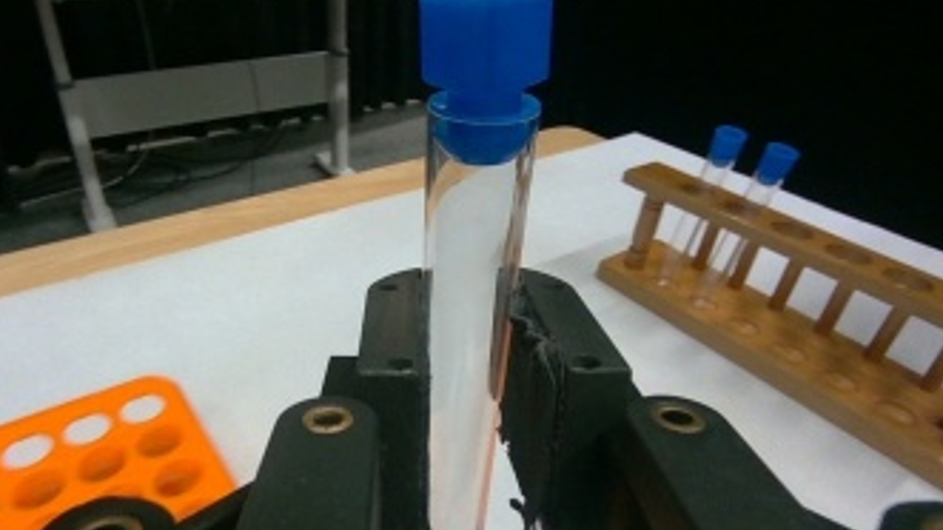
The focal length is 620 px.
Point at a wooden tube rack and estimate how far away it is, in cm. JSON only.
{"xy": [938, 431], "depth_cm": 32.3}
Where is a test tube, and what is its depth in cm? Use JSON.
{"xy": [727, 141], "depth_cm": 35.5}
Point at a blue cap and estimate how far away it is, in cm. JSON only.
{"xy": [779, 158], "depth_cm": 33.4}
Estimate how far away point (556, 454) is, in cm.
7.7
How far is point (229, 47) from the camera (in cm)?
203.1
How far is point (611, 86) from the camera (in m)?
1.34
